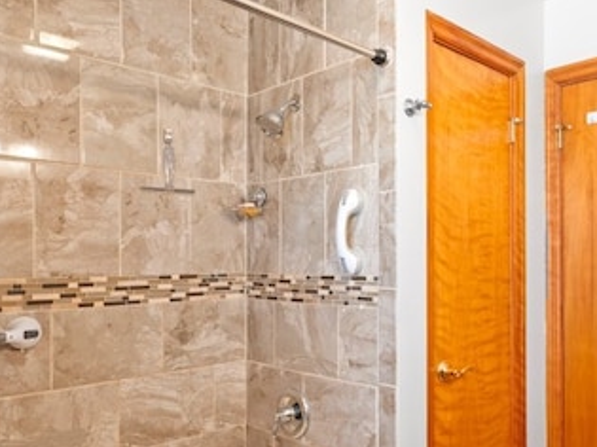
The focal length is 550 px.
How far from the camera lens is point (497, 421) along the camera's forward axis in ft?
6.76

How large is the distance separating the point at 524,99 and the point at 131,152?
1.56m

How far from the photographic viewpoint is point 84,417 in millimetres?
1920

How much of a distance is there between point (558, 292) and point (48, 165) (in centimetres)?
200

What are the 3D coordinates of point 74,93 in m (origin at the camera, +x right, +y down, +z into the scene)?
(-0.71, -0.42, 1.97)

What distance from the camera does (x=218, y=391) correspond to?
7.32ft

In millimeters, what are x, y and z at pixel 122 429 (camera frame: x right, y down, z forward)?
(-592, 714, 1995)

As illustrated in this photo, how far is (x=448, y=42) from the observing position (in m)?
1.95

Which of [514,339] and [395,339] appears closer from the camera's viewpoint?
[395,339]

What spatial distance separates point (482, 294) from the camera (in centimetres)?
204

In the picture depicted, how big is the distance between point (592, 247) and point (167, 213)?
5.61 ft

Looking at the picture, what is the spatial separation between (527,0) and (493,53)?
415mm

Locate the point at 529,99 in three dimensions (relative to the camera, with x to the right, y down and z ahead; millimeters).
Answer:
(1004, -538, 2279)

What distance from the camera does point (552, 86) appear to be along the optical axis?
7.65 feet

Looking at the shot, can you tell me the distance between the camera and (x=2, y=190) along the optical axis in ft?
5.99

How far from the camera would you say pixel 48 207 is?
1.90m

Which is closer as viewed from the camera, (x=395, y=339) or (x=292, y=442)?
(x=395, y=339)

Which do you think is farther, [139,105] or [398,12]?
[139,105]

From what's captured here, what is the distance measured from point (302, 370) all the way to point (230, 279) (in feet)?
1.64

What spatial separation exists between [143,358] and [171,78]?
103 cm

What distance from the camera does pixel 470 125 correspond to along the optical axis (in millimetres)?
2050
